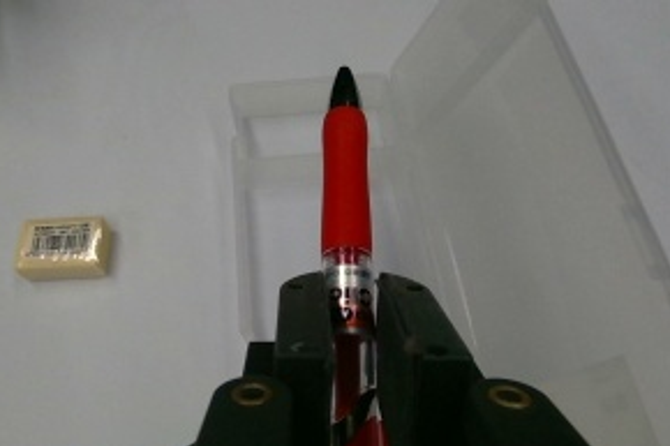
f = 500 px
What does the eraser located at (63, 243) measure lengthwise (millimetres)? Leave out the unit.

35

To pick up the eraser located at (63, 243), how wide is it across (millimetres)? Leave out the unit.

24

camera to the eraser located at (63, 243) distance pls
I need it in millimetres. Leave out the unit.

196

